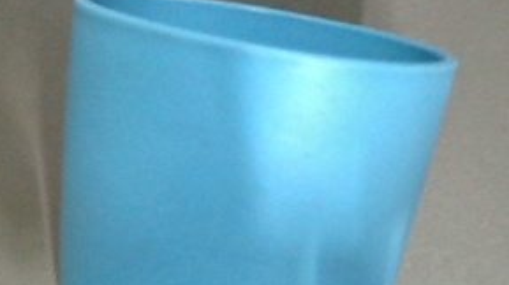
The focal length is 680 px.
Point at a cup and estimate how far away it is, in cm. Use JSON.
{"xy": [249, 145], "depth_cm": 11.1}
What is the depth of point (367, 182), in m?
0.12
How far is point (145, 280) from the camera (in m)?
0.12
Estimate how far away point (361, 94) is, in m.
0.12
